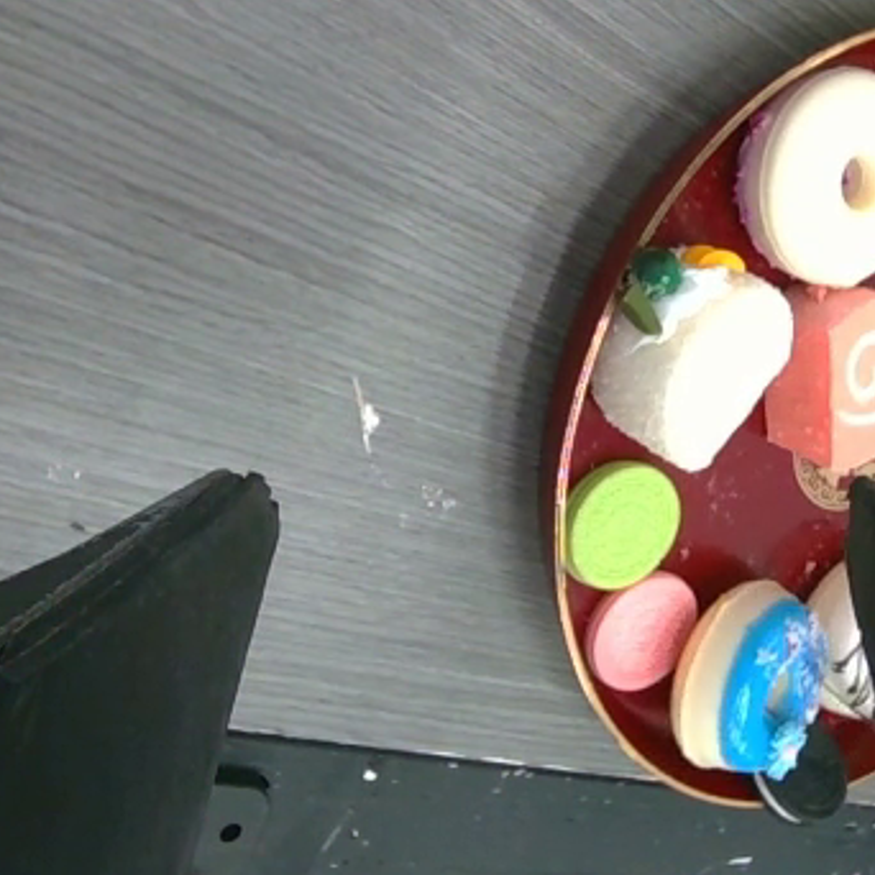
Reading the picture downward from its upper edge, which comes last, the white donut at [832, 236] or the blue donut at [773, 679]?
the blue donut
In which direction, left or right, would the blue donut at [773, 679] travel across the frame if it were brought toward the middle?
left
If a hand at the photo's centre reaches for the white donut at [832, 236], does it go right or left?
right
Suppose the picture were reflected as in a mirror. Where would the white donut at [832, 236] sit relative to the gripper, left or right?
left
A scanner reads this picture one horizontal line at a time, beginning with the bottom line. Which of the blue donut at [773, 679] or the white donut at [832, 236] does it reach first?
the blue donut
